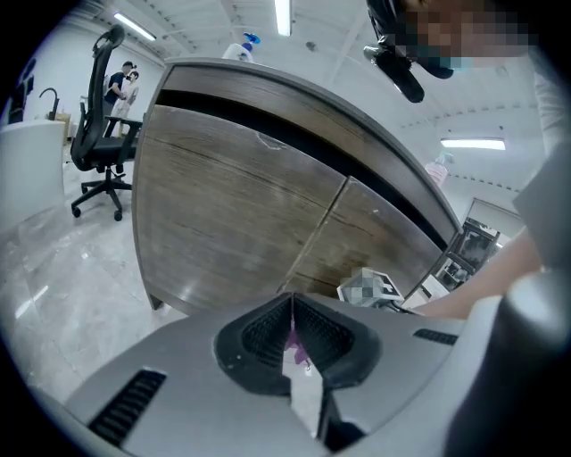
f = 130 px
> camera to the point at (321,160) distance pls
The point at (321,160) sits about 7.1 in away.
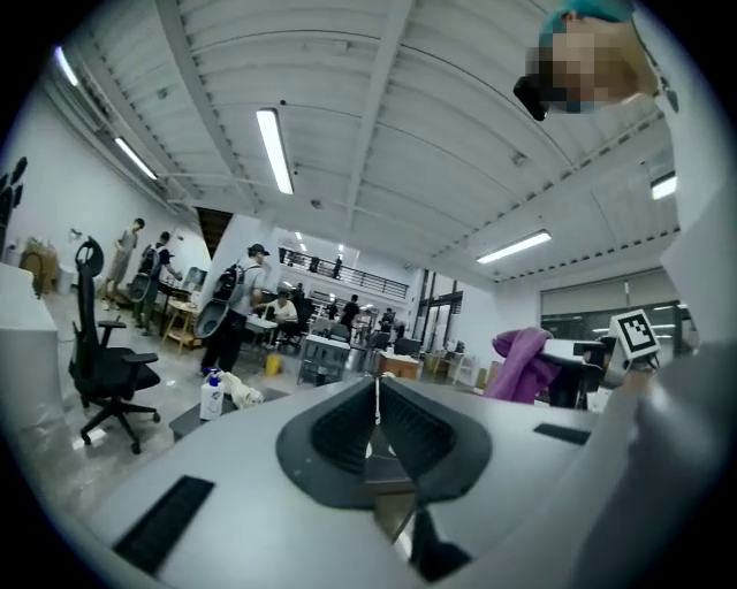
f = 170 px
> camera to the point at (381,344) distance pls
The point at (381,344) sits about 151.4 in away.
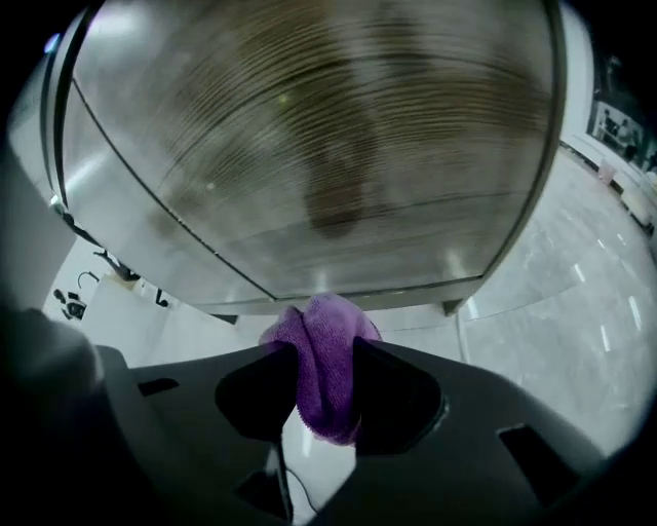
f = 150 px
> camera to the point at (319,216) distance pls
The point at (319,216) sits about 5.3 in away.
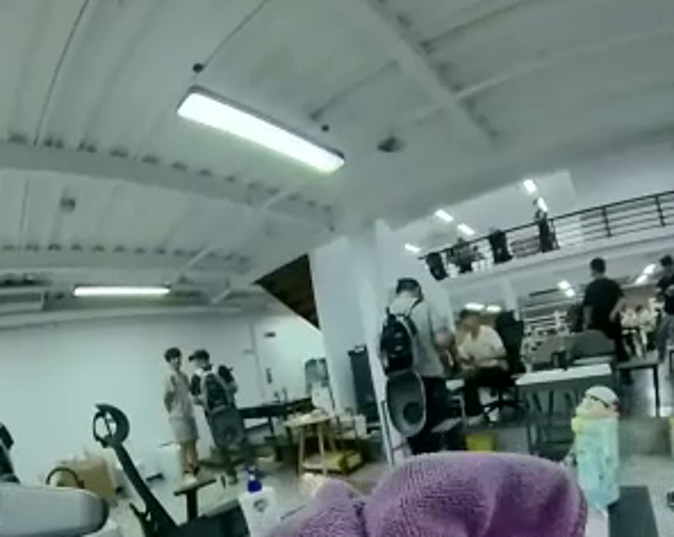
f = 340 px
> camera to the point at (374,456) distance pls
The point at (374,456) sits about 127.9 in away.
